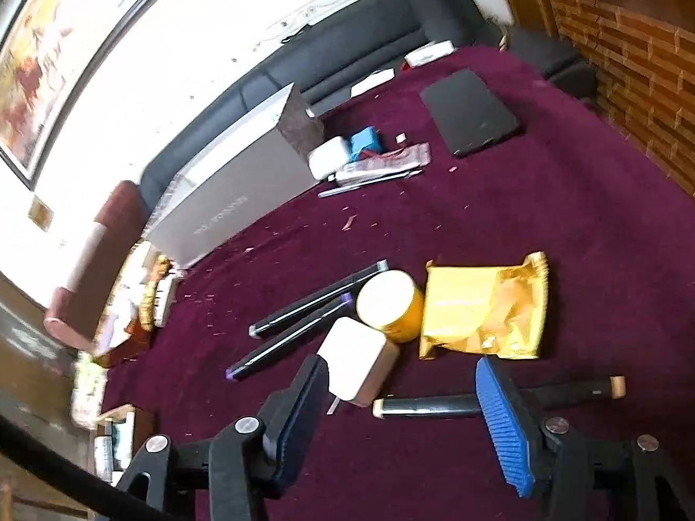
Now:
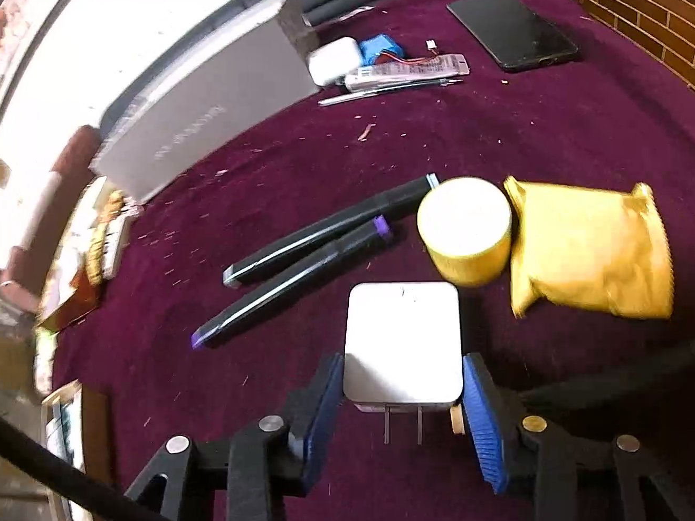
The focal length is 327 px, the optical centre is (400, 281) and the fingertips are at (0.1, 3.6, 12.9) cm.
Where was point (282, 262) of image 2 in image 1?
[287, 322]
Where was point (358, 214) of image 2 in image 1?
[335, 290]
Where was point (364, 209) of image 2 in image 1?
[339, 286]
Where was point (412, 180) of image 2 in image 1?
[371, 265]
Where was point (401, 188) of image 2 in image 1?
[364, 271]
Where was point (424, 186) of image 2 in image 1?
[377, 270]
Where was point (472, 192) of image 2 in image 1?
[389, 281]
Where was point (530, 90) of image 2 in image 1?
[472, 174]
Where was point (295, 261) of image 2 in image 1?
[295, 322]
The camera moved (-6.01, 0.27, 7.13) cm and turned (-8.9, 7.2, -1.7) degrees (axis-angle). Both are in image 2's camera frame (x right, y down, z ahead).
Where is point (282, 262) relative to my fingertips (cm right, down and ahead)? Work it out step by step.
Same point in image 1: (287, 322)
Lens distortion: small
With the camera's turn undone = (287, 322) rotated by (8.9, -7.2, 1.7) degrees = (239, 268)
Shift in x = 239 − 282 = -43 px
Pixels from centre = 239 − 400 = -161 px
Depth = (focal length × move right − pixels from centre × move ahead) ÷ shift = (327 × (-6.01) − (-161) × 7.13) ÷ (-43) = (-1965.27 − (-1147.93)) ÷ (-43) = -817.34 ÷ (-43) = 19.0 cm
Right of the camera ≈ -7.3 cm
Down from the camera ≈ -1.2 cm
Offset = (right, down, depth) − fingertips = (-7.3, -1.2, 19.0) − (0.1, 3.6, 12.9) = (-7.4, -4.8, 6.1) cm
Between the fingers? no
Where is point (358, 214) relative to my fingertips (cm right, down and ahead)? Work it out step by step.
Same point in image 1: (335, 290)
Lens distortion: small
With the camera's turn undone = (335, 290) rotated by (8.9, -7.2, 1.7) degrees = (291, 236)
Shift in x = 291 − 358 = -67 px
Pixels from centre = 291 − 400 = -109 px
Depth = (focal length × move right − pixels from centre × move ahead) ÷ shift = (327 × (-6.01) − (-109) × 7.13) ÷ (-67) = (-1965.27 − (-777.17)) ÷ (-67) = -1188.1 ÷ (-67) = 17.7 cm
Right of the camera = (x − centre x) × depth ÷ focal length = (358 − 400) × 17.7 ÷ 327 = -2.3 cm
Down from the camera = (y − centre y) × depth ÷ focal length = (214 − 281) × 17.7 ÷ 327 = -3.6 cm
Offset = (right, down, depth) − fingertips = (-2.3, -3.6, 17.7) − (0.1, 3.6, 12.9) = (-2.4, -7.2, 4.8) cm
Between the fingers? no
